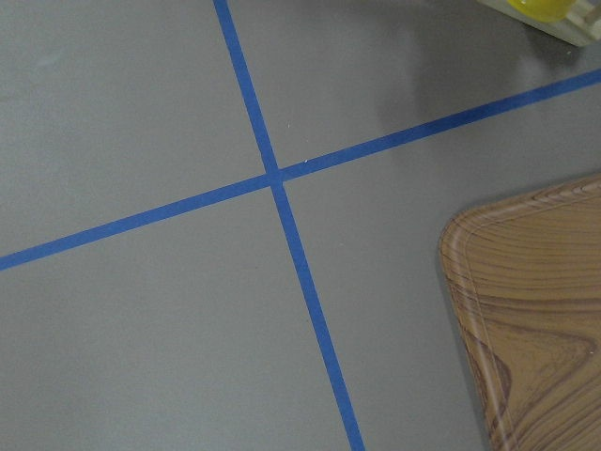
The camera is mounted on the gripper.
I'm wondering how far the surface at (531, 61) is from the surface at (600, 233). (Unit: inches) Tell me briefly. Just about 5.4 inches.
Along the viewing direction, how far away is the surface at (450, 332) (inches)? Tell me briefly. Looks like 12.9 inches.
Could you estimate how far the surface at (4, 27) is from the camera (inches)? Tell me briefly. Looks like 13.6 inches.
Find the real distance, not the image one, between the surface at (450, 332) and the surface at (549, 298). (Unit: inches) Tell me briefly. It comes to 2.9 inches.
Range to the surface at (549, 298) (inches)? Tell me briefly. Maybe 12.3 inches.
